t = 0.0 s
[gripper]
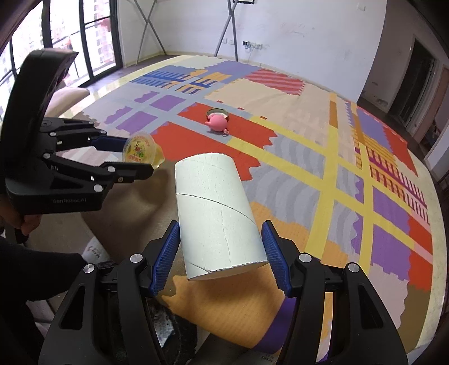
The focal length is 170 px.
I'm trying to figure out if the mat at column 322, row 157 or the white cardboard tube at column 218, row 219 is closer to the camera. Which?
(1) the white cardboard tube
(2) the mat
(1) the white cardboard tube
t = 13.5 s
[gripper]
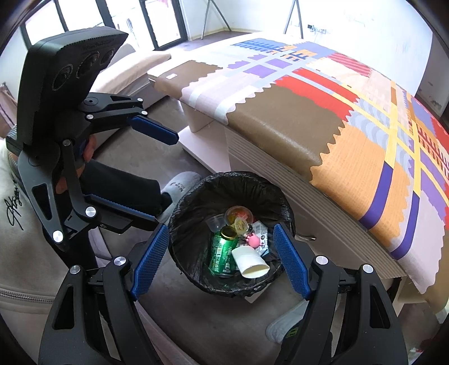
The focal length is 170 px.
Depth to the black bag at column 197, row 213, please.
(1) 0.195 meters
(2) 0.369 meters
(2) 0.369 meters
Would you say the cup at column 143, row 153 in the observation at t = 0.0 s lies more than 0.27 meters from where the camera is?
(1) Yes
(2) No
(2) No
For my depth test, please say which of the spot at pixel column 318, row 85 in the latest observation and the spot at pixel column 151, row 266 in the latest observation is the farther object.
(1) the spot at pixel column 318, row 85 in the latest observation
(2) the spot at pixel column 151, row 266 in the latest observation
(1) the spot at pixel column 318, row 85 in the latest observation
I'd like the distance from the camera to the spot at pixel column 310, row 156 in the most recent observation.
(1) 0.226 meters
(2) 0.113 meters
(1) 0.226 meters
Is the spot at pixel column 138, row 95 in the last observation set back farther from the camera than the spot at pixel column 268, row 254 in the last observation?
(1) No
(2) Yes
(2) Yes
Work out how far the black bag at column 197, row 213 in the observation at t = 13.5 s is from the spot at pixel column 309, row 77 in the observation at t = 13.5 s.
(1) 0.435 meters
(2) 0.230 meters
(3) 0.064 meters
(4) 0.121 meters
(1) 0.435 meters
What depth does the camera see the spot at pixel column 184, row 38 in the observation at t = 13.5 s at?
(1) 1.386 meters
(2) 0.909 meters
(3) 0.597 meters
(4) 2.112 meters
(4) 2.112 meters
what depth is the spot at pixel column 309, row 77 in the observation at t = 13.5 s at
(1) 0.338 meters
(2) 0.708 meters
(1) 0.338 meters
